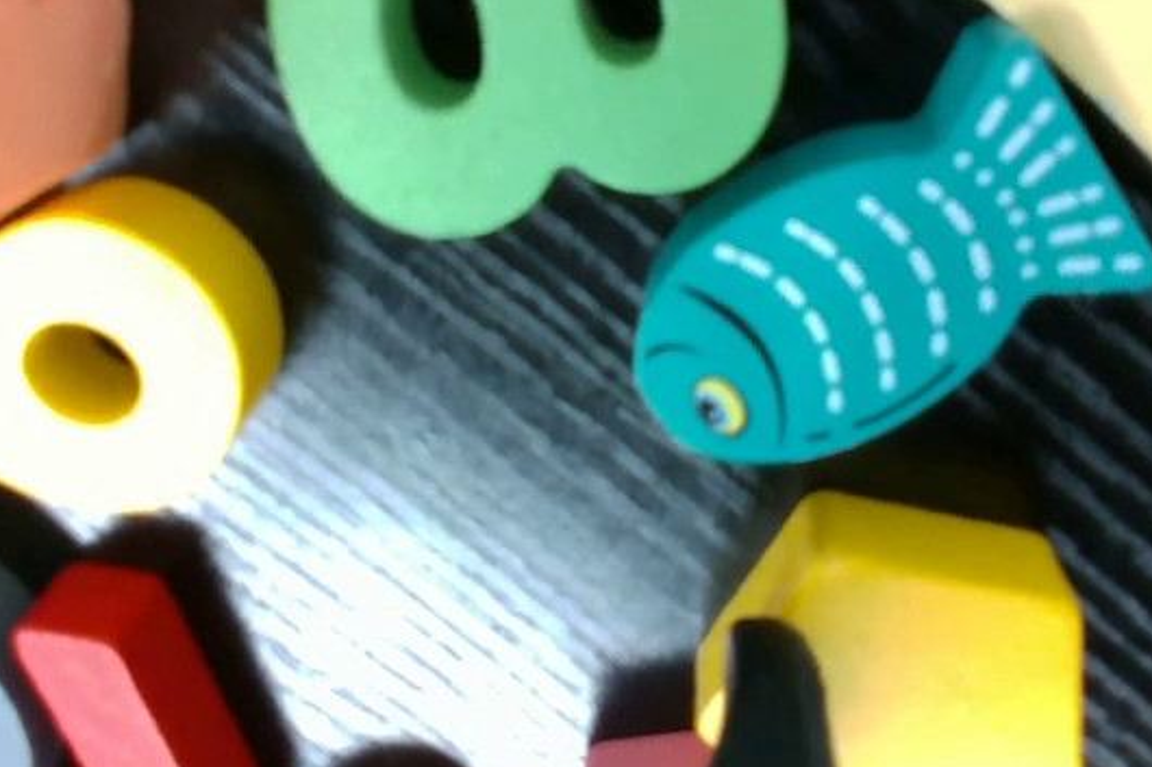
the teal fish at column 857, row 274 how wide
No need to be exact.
2 cm
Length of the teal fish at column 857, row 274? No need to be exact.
4 cm
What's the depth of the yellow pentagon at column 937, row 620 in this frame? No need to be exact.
10 cm
